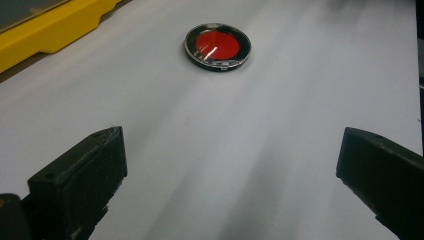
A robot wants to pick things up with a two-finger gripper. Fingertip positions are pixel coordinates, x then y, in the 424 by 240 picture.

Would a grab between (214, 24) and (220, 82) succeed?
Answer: Yes

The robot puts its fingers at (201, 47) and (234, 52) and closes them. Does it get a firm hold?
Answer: No

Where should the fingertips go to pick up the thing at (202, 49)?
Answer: [[174, 44], [260, 55]]

